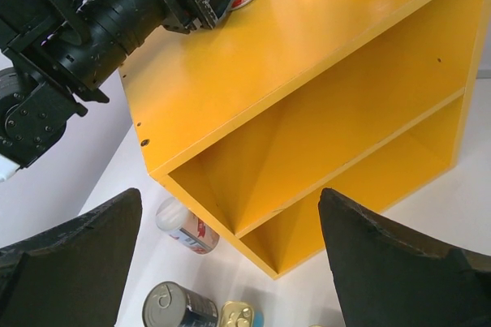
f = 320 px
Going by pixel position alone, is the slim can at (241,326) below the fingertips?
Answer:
Yes.
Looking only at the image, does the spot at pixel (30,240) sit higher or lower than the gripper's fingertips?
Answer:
Lower.
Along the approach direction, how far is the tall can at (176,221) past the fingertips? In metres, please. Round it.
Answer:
0.17m.
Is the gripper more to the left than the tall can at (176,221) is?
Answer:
No.
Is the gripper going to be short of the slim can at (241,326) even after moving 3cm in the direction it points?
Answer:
No.
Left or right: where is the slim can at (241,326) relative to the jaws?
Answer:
Right.
